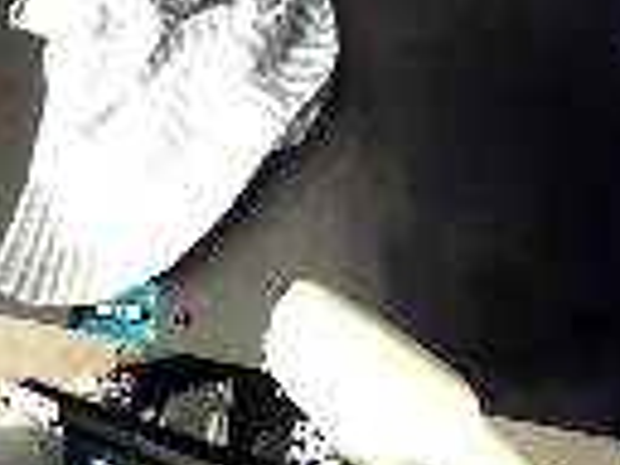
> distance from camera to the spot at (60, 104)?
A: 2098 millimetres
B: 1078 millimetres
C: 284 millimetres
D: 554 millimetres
C
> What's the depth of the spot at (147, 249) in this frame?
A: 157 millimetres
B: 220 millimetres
B
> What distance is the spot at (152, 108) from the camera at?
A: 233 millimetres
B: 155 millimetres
A
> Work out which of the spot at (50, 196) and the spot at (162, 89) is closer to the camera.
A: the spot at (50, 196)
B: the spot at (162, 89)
B
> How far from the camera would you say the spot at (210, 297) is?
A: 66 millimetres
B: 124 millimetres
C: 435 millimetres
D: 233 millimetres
D
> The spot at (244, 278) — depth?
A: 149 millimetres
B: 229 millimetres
B
